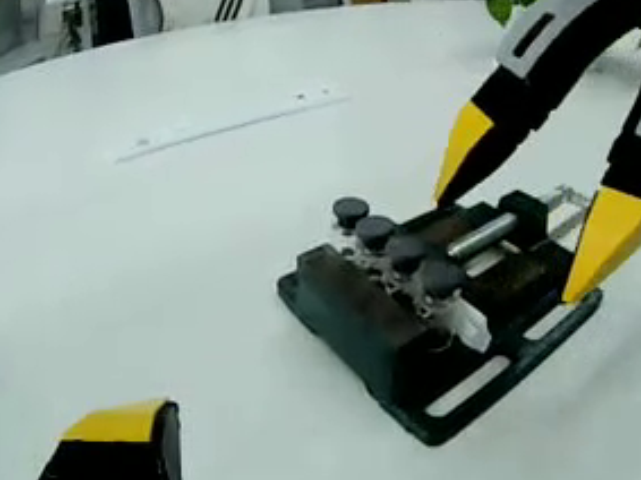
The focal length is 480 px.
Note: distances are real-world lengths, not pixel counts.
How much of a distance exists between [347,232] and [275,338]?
7.2 centimetres

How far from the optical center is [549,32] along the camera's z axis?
0.179 m

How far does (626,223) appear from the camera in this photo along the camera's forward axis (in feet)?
0.500

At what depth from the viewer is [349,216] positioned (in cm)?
24.5

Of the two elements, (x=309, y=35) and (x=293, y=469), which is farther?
(x=309, y=35)

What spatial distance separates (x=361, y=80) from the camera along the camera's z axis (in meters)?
0.628

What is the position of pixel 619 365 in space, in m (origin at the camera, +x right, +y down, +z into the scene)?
(0.160, 0.073, 0.221)

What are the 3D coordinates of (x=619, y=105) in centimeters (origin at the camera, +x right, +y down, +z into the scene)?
(42.3, -19.3, 57.2)

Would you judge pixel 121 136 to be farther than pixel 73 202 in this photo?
Yes

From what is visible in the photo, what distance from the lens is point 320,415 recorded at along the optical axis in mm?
219

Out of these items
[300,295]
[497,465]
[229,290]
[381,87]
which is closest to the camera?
[497,465]

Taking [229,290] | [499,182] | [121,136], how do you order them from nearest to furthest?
[229,290]
[499,182]
[121,136]

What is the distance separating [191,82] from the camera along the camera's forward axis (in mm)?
652

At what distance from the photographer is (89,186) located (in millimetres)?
418

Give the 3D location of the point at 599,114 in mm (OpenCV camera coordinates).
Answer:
(358, -164, 534)

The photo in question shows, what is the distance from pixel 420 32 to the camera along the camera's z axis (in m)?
0.895

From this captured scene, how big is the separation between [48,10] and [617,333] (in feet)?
7.699

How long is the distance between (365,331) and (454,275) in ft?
0.155

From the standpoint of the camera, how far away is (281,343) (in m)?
0.260

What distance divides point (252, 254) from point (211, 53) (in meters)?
0.595

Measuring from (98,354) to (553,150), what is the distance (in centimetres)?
44.4

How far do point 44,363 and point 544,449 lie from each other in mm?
273

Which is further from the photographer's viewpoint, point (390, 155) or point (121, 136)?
point (121, 136)
